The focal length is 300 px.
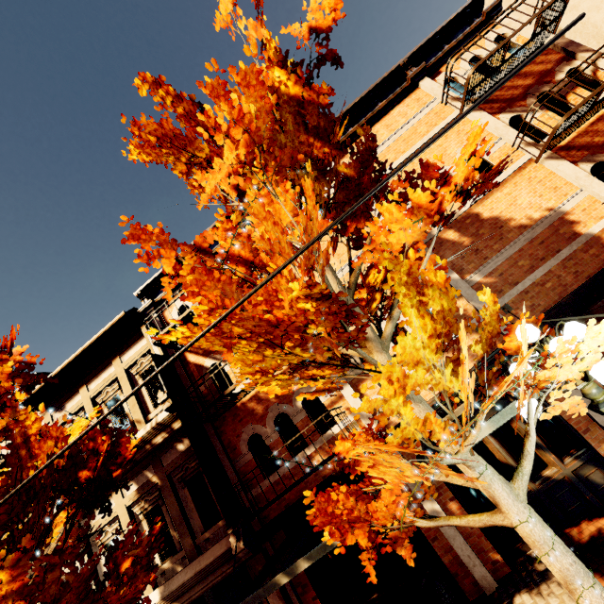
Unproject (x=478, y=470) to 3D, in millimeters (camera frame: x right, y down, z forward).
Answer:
(2098, 2008, 3600)

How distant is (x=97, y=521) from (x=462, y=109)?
16451 millimetres

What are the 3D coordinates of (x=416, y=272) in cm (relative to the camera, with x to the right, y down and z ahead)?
(132, -34, 348)

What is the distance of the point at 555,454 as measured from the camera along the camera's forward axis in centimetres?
659

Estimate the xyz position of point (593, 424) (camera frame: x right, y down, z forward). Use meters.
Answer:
(6.17, 2.59, 6.40)

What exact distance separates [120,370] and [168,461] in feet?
11.6

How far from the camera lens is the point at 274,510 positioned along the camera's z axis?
7891 millimetres

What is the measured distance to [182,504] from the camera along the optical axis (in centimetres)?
857

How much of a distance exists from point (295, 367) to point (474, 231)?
21.0 ft

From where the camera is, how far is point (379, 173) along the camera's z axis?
4.83m

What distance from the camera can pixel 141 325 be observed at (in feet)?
34.4

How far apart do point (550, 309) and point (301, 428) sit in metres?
6.76

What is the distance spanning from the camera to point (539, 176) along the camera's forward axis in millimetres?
8047

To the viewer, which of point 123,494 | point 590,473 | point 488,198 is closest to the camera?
point 590,473

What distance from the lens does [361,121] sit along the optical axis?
10.0 meters

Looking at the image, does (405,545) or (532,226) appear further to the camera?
(532,226)

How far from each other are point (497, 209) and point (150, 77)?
27.7ft

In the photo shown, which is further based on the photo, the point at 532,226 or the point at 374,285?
the point at 532,226

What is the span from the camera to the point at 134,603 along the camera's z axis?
4867mm

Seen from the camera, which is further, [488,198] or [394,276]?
[488,198]

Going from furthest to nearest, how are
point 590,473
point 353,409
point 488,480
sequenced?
1. point 590,473
2. point 488,480
3. point 353,409

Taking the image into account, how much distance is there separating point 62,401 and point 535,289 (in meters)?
15.1

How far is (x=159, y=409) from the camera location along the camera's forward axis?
9555 millimetres
